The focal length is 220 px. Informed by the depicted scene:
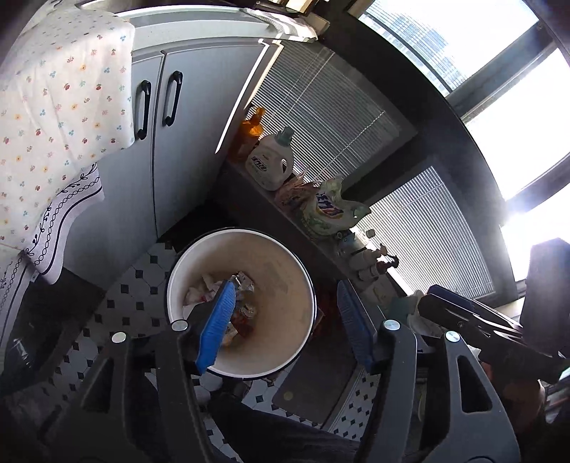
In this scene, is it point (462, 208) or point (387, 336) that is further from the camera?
point (462, 208)

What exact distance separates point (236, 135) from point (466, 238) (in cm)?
90.7

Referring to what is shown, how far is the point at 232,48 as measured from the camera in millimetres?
300

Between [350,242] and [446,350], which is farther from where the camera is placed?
[350,242]

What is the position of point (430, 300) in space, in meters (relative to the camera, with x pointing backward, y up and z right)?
(-0.131, -0.055, 0.109)

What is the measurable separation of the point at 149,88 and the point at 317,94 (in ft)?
1.707

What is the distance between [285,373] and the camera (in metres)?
0.930

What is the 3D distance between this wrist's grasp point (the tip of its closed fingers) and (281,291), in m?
0.299

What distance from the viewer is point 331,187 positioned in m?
0.700

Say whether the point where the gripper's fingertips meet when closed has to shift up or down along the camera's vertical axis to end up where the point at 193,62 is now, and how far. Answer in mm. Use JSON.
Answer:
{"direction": "up", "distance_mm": 313}

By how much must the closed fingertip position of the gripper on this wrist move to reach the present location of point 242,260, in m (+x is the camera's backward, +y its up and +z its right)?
(-0.297, -0.029, -0.083)

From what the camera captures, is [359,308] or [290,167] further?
[290,167]

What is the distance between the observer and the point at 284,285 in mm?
405

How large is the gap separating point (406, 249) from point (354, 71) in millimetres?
672

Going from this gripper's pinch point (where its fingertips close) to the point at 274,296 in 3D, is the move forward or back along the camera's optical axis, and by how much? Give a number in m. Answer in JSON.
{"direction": "forward", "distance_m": 0.306}

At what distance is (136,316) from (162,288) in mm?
182

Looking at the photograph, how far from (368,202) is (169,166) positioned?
650mm

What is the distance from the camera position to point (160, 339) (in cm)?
6.5

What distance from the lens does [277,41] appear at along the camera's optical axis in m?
0.385

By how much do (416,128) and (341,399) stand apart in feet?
4.622

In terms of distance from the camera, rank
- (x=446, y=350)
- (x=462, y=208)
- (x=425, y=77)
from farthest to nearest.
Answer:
(x=462, y=208), (x=425, y=77), (x=446, y=350)

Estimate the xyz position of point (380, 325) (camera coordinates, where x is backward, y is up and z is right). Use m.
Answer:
(-0.076, -0.039, 0.039)

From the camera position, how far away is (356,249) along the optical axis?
795 millimetres

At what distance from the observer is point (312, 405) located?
907mm

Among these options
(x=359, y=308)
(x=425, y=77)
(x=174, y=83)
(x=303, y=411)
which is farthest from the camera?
(x=303, y=411)

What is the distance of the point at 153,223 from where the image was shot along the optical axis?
665 mm

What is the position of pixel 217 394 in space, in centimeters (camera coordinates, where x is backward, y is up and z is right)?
(-73.3, -73.7, -29.6)
